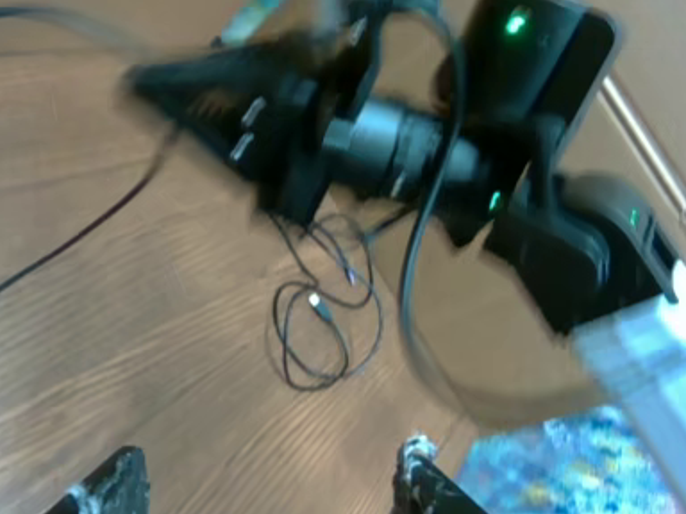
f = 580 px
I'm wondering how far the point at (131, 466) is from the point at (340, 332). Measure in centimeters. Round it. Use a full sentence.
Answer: The 3D distance between the point at (340, 332) and the point at (131, 466) comes to 80 centimeters.
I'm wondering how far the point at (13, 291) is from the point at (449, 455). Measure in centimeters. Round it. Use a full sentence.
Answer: The 3D distance between the point at (449, 455) and the point at (13, 291) comes to 69 centimeters.
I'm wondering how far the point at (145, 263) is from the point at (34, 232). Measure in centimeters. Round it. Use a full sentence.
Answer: The 3D distance between the point at (34, 232) and the point at (145, 263) comes to 13 centimeters.
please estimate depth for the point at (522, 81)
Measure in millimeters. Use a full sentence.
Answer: The distance between the lens and the point at (522, 81) is 285 millimeters.
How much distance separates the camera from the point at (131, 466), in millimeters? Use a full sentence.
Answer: The camera is separated from the point at (131, 466) by 80 millimeters.
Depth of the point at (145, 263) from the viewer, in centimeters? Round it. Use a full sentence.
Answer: The distance from the camera to the point at (145, 263) is 67 centimeters.
